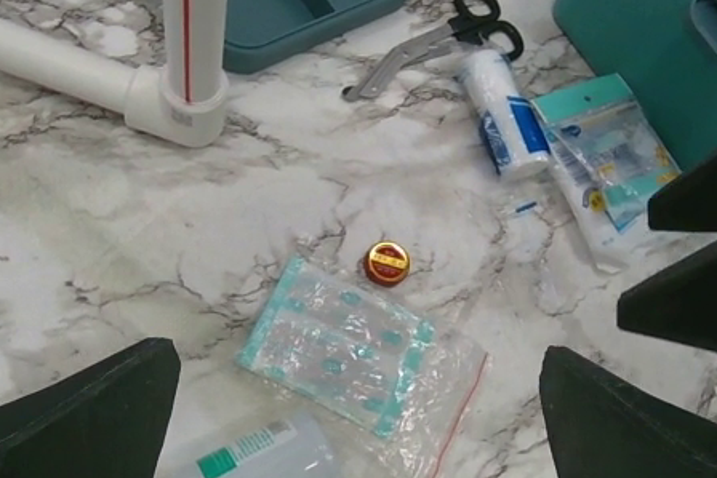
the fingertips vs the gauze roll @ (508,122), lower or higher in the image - lower
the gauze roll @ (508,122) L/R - right
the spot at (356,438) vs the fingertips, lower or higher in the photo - lower
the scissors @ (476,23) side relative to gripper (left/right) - right
